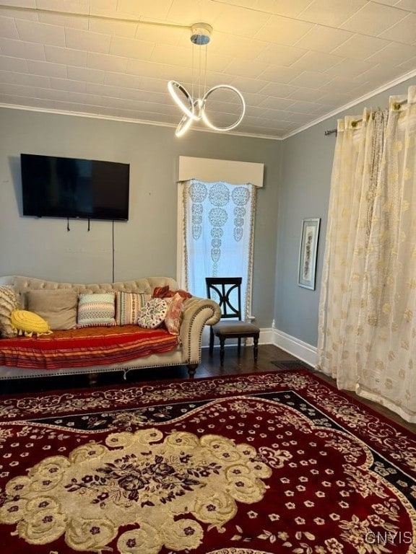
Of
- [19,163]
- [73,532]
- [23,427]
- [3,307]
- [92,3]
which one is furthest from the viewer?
[19,163]

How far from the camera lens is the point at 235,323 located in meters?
4.41

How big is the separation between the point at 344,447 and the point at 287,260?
8.97ft

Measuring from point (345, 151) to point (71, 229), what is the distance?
3.00 meters

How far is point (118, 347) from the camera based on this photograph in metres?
3.38

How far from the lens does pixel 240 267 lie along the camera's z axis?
492 cm

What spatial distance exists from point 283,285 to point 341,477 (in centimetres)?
300

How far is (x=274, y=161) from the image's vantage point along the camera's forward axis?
4953 millimetres

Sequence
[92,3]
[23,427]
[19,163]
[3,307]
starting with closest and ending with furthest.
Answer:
[92,3] → [23,427] → [3,307] → [19,163]

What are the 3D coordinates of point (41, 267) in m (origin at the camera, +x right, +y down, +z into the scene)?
(-1.85, -0.11, 4.22)

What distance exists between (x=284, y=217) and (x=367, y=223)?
5.56 feet

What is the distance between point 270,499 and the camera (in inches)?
78.6

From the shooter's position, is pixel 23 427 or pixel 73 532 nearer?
pixel 73 532

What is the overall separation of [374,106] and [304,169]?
117 cm

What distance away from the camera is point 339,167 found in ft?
12.0

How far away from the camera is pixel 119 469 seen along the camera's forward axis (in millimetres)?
2229

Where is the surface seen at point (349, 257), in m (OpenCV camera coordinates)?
(1.34, -0.18, 3.57)

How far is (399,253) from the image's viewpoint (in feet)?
9.95

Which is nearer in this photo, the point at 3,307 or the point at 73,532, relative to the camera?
the point at 73,532

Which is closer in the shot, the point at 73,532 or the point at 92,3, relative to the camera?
the point at 73,532

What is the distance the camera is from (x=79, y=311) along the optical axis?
12.8 ft

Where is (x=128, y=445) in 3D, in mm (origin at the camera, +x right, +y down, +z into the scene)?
(-521, 1101, 2473)

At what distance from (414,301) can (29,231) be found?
3804 millimetres
